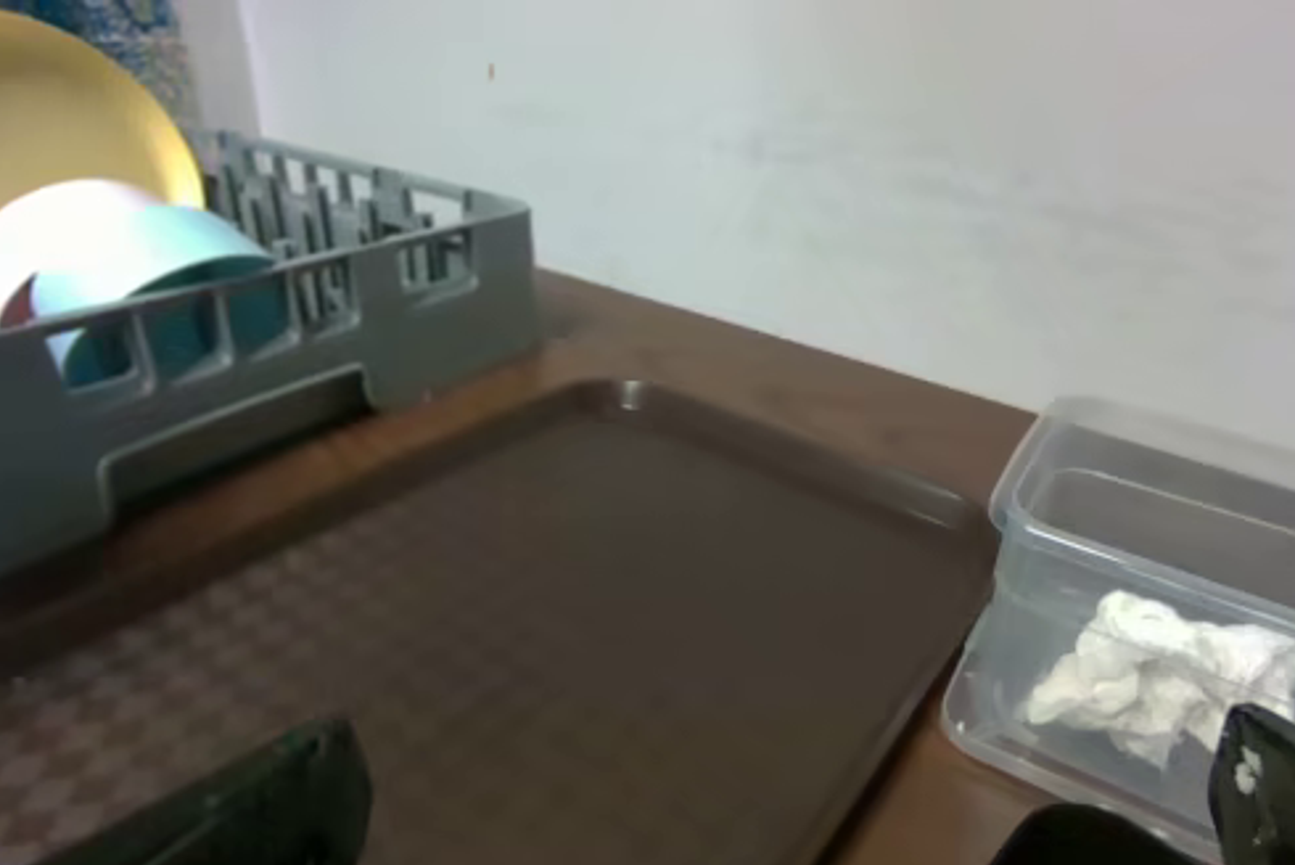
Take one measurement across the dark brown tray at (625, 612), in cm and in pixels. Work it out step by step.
Physical size: about 35.1 cm
Edges: (38, 667), (939, 667)
Size in the image = 939 - 38 = 901 px
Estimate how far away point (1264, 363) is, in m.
0.523
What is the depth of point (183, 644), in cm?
33.8
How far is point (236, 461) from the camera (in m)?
0.458
